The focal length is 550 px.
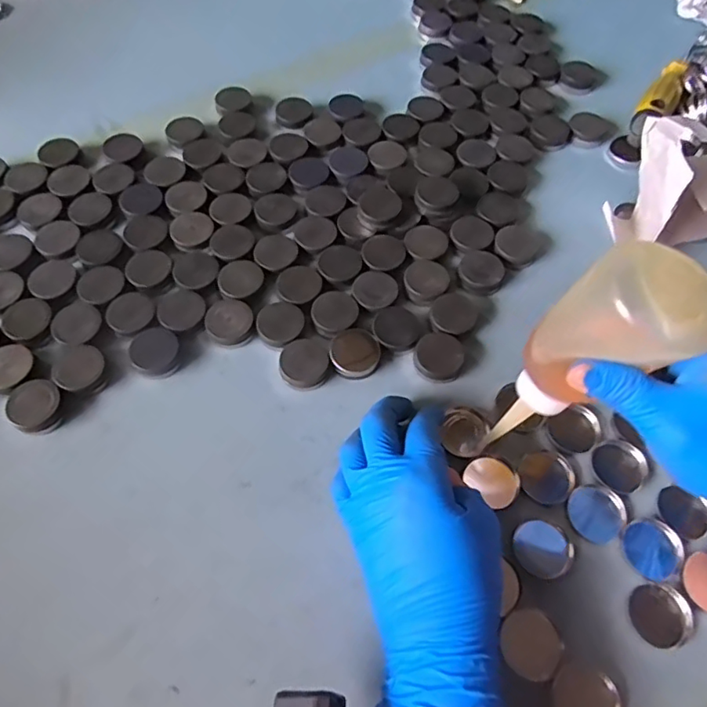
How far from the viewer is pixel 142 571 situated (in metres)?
0.310

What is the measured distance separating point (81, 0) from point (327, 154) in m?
0.365

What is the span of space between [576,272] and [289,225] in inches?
8.83

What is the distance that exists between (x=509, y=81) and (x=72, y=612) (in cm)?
55.4

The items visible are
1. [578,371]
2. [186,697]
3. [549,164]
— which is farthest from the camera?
[549,164]

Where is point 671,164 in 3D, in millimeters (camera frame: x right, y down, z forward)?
(229, -137, 396)

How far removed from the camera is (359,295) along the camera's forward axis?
0.392m

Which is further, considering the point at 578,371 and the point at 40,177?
the point at 40,177

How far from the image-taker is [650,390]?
0.823 feet

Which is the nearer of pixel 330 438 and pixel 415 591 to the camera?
pixel 415 591

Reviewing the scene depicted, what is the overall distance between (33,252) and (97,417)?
14.5 cm

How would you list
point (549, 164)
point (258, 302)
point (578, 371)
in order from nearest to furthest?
point (578, 371) < point (258, 302) < point (549, 164)

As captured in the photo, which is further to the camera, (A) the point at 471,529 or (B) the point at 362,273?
(B) the point at 362,273

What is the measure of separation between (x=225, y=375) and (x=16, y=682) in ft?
0.652

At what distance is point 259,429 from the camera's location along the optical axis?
355 mm

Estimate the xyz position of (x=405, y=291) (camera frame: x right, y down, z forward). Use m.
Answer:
(0.038, -0.046, 0.404)

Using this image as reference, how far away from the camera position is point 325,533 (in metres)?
0.323

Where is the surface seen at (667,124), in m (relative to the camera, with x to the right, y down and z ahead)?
(0.222, -0.162, 0.388)

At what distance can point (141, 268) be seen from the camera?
0.401 m

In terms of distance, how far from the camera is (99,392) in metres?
0.363

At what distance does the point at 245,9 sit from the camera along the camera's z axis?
2.073 ft

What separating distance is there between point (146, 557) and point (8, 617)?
74mm

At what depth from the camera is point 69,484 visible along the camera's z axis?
1.093ft
